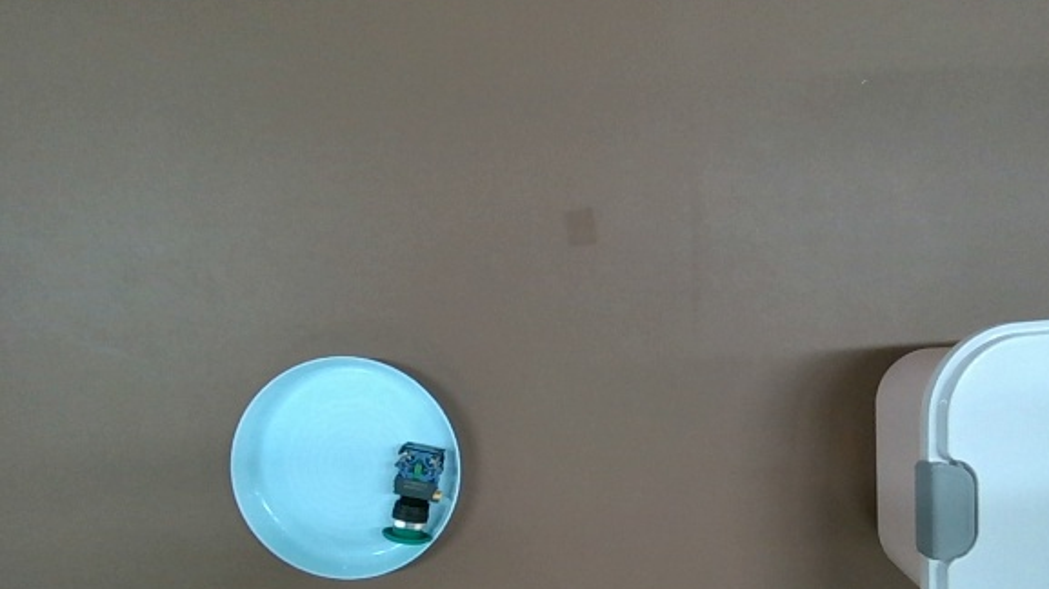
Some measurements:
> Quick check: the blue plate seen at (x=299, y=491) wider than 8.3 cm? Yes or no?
Yes
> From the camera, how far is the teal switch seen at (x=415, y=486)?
Estimated at 56.2 cm.
